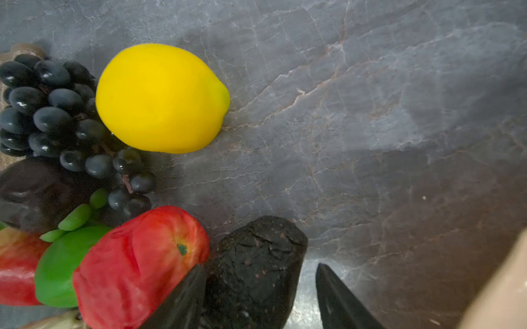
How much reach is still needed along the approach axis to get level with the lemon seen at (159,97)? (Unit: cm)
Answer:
5.1 cm
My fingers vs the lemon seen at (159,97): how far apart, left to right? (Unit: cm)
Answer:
5.8 cm to the left
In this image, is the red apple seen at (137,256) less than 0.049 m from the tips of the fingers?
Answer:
no
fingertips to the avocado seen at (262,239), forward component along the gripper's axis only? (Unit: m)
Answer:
0.014 m
